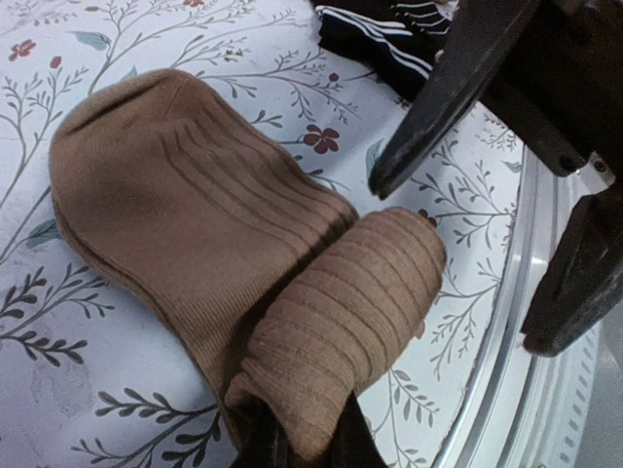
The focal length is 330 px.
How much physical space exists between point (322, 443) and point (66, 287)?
0.301 ft

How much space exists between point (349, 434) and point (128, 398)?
6.9 centimetres

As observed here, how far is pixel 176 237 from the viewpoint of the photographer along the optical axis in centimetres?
9.8

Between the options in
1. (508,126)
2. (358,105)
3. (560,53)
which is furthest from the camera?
(358,105)

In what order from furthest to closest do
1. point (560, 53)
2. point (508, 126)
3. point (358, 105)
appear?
point (358, 105), point (508, 126), point (560, 53)

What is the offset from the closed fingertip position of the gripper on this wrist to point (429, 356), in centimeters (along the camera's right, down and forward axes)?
(5.1, 0.2, 3.3)

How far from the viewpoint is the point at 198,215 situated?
0.104m

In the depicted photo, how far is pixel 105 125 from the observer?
9.8cm

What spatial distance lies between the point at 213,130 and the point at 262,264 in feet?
0.189

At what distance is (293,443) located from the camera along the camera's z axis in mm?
62

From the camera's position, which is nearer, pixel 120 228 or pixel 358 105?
pixel 120 228

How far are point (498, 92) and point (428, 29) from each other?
0.176 metres

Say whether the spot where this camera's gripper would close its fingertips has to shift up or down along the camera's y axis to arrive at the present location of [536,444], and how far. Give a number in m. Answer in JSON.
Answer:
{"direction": "down", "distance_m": 0.067}

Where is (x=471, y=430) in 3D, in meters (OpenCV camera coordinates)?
(0.074, 0.092, 0.120)

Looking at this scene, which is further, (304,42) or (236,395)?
(304,42)

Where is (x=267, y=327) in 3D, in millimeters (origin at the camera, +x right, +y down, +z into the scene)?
(-11, 25, 82)

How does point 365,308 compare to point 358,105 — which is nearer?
point 365,308

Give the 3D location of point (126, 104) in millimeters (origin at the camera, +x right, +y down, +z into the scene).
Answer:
(-67, -46, 103)

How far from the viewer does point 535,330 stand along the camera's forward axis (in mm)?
70

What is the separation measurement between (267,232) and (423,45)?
0.640 ft

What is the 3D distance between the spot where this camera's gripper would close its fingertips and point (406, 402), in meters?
0.047

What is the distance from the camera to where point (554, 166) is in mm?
108

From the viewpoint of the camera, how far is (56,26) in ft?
0.400

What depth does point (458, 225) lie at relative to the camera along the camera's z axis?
0.529 feet

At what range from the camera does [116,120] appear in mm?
101

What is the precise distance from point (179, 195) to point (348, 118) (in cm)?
9.6

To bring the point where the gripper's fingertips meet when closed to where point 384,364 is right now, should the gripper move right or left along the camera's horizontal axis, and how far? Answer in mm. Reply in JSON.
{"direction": "right", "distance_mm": 21}
